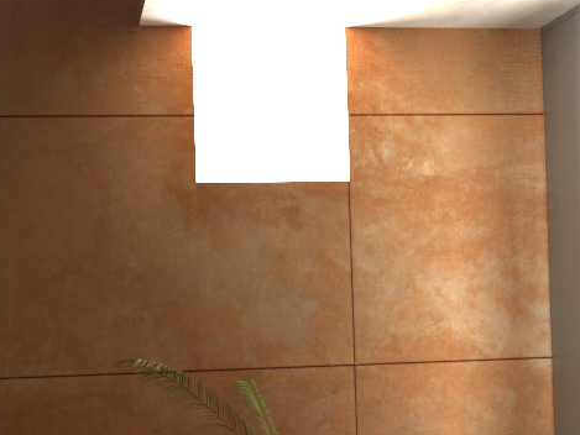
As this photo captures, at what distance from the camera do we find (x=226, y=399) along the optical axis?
13.5 ft

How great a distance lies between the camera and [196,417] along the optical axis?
4.10 metres

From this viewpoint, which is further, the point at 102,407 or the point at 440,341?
the point at 440,341

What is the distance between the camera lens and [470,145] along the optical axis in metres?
4.42

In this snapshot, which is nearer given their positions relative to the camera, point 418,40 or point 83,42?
point 83,42

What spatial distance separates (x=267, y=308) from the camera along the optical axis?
13.8ft

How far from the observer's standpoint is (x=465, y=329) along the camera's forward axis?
4.35 meters

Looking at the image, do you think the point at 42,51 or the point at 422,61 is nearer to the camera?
the point at 42,51

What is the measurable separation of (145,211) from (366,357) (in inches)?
40.3

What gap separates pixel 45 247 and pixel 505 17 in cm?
196

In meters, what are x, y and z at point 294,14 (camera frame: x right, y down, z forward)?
(0.02, -0.75, 4.14)

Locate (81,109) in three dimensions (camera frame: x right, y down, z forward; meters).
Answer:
(-0.78, -0.40, 4.12)

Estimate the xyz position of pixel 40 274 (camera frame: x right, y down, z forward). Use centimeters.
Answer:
(-93, 21, 403)

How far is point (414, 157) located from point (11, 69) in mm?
1580

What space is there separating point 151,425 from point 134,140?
1.08 meters

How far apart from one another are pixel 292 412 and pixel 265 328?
0.34 meters

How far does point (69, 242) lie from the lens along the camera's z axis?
4.06 metres

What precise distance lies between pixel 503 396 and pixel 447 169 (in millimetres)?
922

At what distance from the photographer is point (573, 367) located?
4218 mm

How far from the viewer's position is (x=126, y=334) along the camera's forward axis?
13.4 feet

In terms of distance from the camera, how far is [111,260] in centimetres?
409
